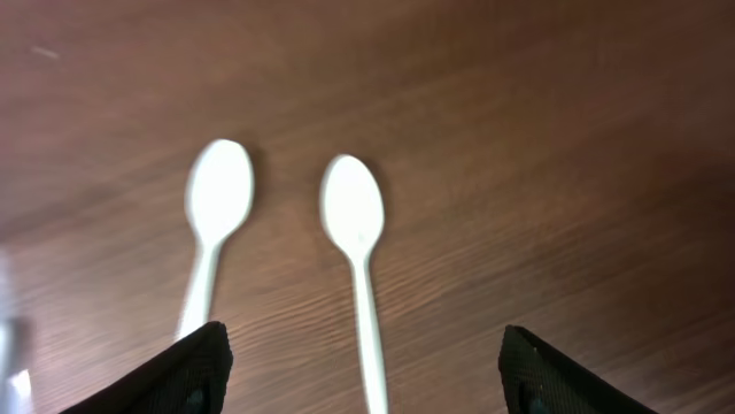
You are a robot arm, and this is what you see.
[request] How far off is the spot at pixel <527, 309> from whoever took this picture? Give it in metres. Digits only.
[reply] 0.236
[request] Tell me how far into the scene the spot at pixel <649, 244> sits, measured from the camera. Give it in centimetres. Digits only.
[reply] 24.7
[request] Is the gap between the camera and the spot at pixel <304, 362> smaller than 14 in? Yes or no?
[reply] yes
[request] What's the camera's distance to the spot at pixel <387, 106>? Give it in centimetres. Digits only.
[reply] 26.8
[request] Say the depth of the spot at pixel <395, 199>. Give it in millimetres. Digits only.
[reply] 252
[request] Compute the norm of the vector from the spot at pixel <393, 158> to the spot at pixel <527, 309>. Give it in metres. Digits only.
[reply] 0.132
